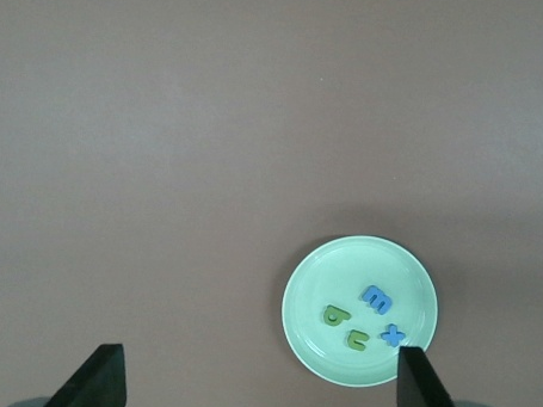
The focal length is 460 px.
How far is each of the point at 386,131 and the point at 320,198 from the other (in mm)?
123

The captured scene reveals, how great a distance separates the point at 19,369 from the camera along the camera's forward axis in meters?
0.645

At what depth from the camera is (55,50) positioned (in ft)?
1.986

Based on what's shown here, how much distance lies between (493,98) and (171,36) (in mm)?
428

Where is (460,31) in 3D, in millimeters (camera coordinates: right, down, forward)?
(245, -223, 585)

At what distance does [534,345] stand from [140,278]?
542 millimetres

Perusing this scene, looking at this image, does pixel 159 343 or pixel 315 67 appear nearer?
pixel 315 67

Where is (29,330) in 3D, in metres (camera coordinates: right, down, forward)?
(-0.328, 0.172, 0.639)

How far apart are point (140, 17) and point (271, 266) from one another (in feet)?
1.203

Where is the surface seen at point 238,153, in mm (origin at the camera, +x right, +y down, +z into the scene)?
(-43, -66, 609)

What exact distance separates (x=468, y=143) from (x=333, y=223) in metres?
0.206

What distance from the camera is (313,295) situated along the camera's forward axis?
2.022ft

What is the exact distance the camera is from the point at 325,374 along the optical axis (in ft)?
1.998

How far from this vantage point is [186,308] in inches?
24.77

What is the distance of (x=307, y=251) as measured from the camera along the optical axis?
61.7 centimetres

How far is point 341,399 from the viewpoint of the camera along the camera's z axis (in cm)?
63.1

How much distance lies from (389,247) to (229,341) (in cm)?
24.9

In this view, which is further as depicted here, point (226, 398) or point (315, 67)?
point (226, 398)

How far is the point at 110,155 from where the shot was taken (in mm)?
615

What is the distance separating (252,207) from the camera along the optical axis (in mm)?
615
